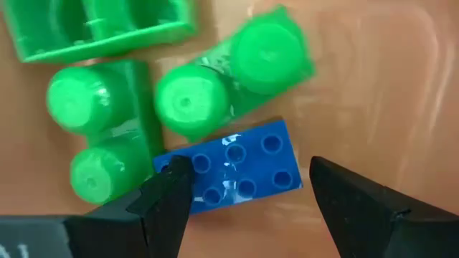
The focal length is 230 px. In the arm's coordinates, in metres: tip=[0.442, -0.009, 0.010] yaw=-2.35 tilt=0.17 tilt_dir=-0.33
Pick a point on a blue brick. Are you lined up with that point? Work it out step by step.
Blue brick: pixel (250, 155)
Where the gripper would land: (253, 171)
Offset right in the picture ≈ -0.001 m
Offset up in the picture ≈ 0.012 m
Picture right, in the arm's axes = (cos(yaw), sin(yaw)) = (cos(-2.35), sin(-2.35)) = (-0.703, -0.711)
Picture up, in the arm's axes = (-sin(yaw), cos(yaw)) = (0.711, -0.703)
Move = offset right × picture right + offset up × picture up = -0.001 × (-0.703, -0.711) + 0.012 × (0.711, -0.703) = (0.009, -0.008) m
New position = tip + move = (0.442, -0.009) + (0.009, -0.008) = (0.451, -0.017) m
Length of the move = √(0.009² + (-0.008)²) = 0.012 m
Lined up (within 0.02 m)? 0.012 < 0.02, so yes
